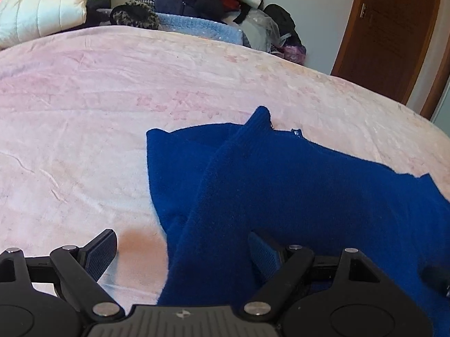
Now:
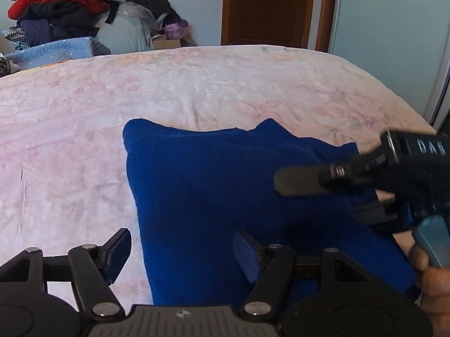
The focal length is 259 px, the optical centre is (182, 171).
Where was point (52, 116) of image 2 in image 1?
[247, 90]
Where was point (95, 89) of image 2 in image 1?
[279, 83]
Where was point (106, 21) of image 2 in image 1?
[235, 20]
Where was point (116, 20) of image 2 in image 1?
[244, 23]
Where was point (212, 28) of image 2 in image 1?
[324, 63]
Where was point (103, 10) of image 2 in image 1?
[235, 8]
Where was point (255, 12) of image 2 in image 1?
[367, 62]
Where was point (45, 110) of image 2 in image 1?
[234, 81]
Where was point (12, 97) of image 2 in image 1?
[182, 52]
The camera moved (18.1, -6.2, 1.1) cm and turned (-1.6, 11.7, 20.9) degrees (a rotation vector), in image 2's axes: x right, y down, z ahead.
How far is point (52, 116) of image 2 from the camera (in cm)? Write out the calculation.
Same point in image 1: (247, 90)
Lens distortion: too large to triangulate
Depth by eye ≈ 37.3 cm
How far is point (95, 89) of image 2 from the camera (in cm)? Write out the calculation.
Same point in image 1: (279, 83)
Lens distortion: too large to triangulate
Depth by eye ≈ 44.6 cm
